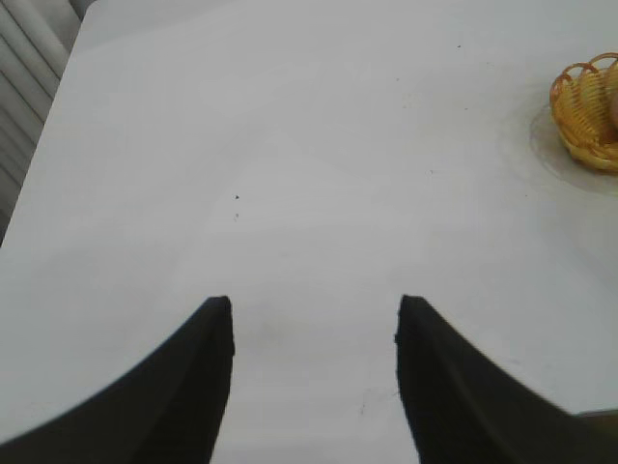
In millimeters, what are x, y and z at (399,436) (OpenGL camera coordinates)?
(54, -139, -321)

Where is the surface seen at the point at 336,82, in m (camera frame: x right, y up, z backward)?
(0.022, 0.140, -0.514)

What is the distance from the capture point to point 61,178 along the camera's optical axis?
18.34 inches

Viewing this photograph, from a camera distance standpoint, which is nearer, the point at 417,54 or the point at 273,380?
the point at 273,380

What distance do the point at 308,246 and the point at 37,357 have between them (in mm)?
216

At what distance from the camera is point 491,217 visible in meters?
0.41

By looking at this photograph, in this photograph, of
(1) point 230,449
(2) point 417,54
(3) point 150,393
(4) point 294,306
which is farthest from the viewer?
(2) point 417,54

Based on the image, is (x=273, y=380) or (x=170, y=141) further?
(x=170, y=141)

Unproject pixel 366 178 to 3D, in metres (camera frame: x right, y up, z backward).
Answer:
(0.045, 0.036, -0.440)

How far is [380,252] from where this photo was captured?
15.62 inches

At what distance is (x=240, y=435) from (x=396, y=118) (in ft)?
1.01

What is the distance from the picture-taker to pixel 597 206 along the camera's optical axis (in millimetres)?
407

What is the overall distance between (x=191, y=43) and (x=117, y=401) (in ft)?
1.81

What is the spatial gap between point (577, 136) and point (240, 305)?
0.30 meters

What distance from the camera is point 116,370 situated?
35.8 centimetres

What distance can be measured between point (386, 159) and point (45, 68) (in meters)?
0.47

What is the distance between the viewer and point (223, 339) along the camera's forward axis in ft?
0.36

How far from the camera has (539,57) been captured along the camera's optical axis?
51.3 cm

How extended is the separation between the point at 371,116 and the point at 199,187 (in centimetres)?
17.7

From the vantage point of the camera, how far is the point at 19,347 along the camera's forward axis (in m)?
0.37

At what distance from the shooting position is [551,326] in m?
0.35

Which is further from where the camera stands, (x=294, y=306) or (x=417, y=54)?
(x=417, y=54)

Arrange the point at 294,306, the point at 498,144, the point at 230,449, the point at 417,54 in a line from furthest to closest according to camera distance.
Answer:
the point at 417,54
the point at 498,144
the point at 294,306
the point at 230,449
